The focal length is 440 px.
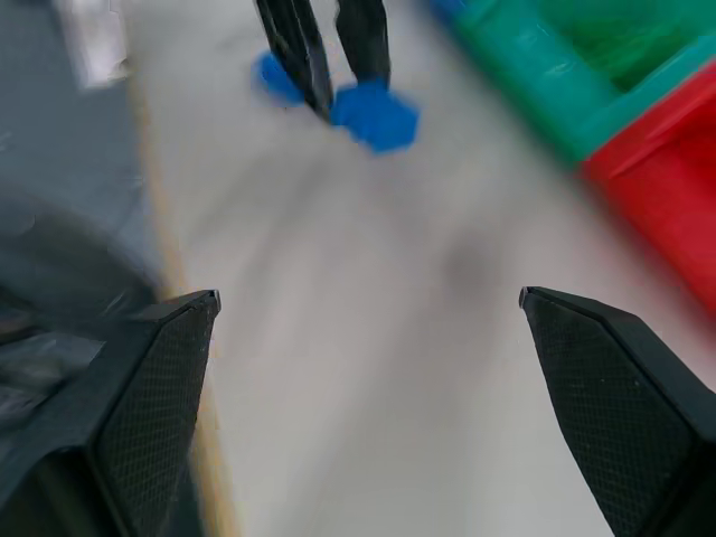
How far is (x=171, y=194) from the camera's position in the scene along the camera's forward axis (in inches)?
8.71

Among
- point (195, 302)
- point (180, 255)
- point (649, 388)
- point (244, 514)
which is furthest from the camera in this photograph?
point (180, 255)

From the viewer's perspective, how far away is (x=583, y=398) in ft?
0.255

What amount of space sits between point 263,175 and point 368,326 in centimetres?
9.9

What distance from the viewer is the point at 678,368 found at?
0.065m

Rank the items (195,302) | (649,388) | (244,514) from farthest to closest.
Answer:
(244,514) > (195,302) > (649,388)

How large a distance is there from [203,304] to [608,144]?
0.189 m

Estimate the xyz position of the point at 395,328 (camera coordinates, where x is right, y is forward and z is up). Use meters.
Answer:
(0.018, 0.182, -0.025)

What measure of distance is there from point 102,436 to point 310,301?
0.439ft

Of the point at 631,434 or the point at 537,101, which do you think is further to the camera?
the point at 537,101

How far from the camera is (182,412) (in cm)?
7.9

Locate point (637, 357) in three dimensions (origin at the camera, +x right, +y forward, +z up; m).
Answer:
(0.044, 0.067, -0.014)

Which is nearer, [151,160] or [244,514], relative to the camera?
[244,514]

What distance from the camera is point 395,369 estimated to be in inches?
6.74

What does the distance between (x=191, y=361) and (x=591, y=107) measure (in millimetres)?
206

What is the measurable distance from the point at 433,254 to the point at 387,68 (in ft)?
0.278

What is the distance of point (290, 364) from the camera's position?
0.563 feet

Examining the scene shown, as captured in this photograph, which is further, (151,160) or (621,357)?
(151,160)

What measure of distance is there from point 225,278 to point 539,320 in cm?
13.7

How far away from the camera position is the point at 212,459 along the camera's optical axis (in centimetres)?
15.3

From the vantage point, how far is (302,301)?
7.39 inches

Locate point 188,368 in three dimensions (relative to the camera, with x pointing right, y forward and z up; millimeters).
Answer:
(-30, 82, -19)

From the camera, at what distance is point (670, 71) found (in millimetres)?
186
